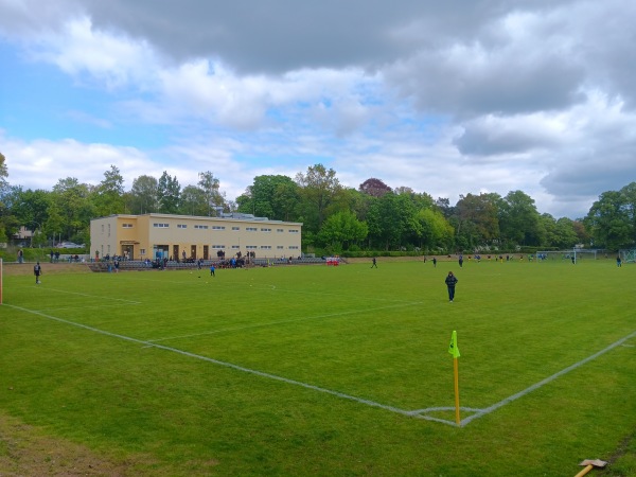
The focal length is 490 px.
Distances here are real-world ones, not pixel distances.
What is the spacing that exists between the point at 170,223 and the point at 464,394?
6477 cm

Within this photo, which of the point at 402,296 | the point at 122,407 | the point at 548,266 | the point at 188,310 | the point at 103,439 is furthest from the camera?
the point at 548,266

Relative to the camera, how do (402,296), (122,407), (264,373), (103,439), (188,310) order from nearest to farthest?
1. (103,439)
2. (122,407)
3. (264,373)
4. (188,310)
5. (402,296)

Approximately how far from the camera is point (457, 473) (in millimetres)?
5645

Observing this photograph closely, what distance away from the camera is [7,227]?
78.9 meters

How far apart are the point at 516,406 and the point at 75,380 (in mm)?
8169

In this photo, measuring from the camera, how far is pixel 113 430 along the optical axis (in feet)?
22.6

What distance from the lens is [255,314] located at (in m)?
18.7

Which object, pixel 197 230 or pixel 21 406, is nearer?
pixel 21 406

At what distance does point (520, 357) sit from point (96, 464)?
925 cm

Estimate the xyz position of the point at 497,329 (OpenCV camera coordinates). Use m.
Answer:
(5.64, 2.85, 15.23)

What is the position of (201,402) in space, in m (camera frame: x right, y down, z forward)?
(-1.96, 2.77, 8.20)

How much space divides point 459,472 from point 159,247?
66.8m

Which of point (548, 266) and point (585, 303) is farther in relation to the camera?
point (548, 266)

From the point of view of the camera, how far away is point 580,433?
6.82m

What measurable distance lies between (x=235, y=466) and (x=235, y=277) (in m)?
38.4

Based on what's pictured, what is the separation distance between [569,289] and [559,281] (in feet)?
25.5

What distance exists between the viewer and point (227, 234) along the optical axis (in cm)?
7562

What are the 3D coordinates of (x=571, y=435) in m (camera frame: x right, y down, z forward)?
(3.53, 2.73, 6.75)

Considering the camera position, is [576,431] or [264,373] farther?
[264,373]

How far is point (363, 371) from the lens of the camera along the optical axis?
33.4 ft

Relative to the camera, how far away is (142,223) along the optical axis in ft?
223

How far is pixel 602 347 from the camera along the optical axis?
496 inches
